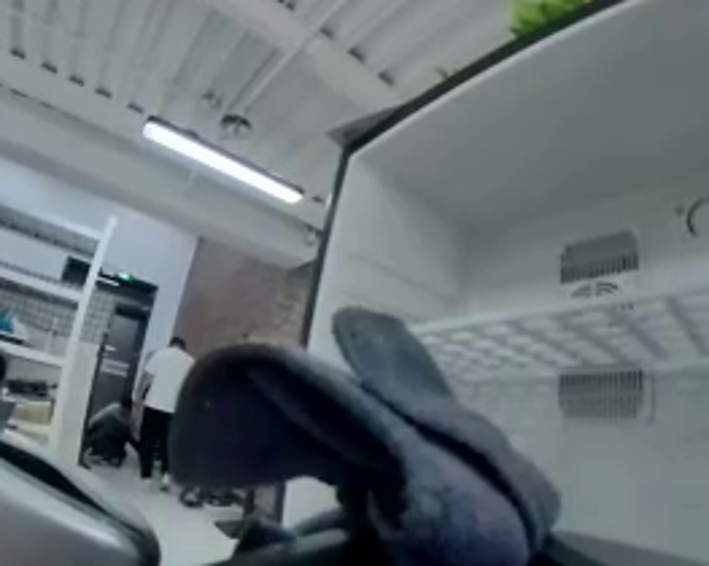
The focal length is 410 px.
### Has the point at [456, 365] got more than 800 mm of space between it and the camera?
no

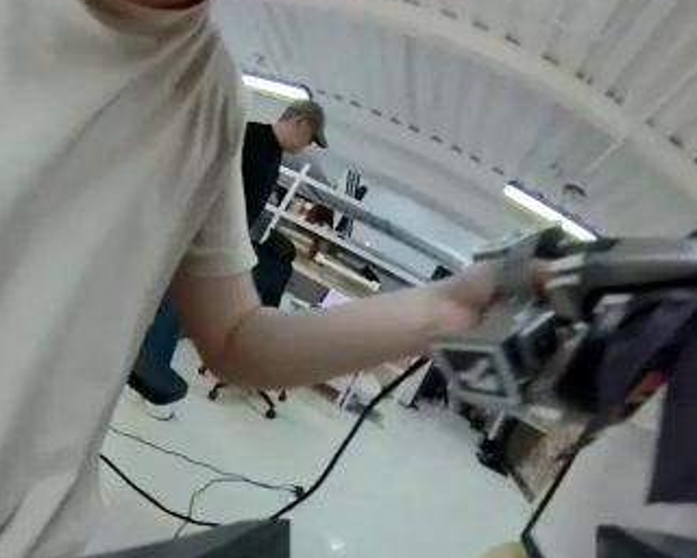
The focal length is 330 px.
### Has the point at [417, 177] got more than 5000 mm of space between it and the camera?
no

